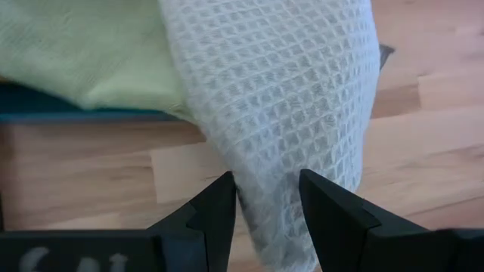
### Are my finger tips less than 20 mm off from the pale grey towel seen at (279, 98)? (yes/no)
no

